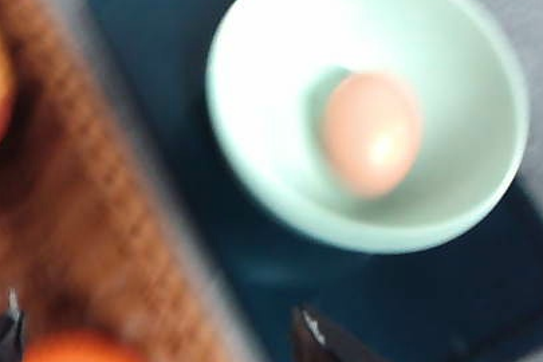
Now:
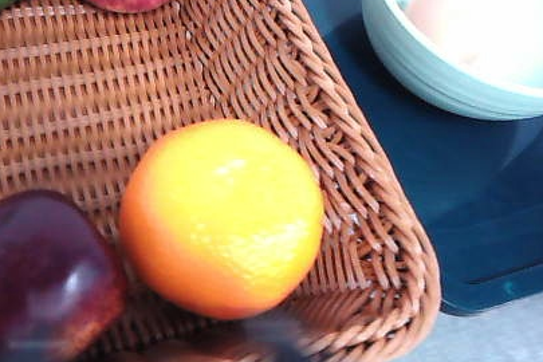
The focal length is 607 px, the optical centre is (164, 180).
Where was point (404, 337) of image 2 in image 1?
out of view
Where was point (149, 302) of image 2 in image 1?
out of view
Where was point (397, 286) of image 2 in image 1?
out of view
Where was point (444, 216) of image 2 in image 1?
hidden
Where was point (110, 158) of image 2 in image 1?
out of view
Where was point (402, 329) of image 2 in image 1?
out of view
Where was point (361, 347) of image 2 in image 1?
out of view
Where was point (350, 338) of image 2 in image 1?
out of view
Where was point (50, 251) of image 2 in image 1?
out of view
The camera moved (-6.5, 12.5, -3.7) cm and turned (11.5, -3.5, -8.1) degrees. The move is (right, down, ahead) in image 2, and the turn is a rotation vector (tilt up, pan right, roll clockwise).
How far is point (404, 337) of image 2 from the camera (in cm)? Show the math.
Same point in image 1: out of view, so can't triangulate
Estimated depth ≈ 20.5 cm
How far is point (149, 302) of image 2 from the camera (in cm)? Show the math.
Same point in image 1: out of view, so can't triangulate
Estimated depth ≈ 25.0 cm
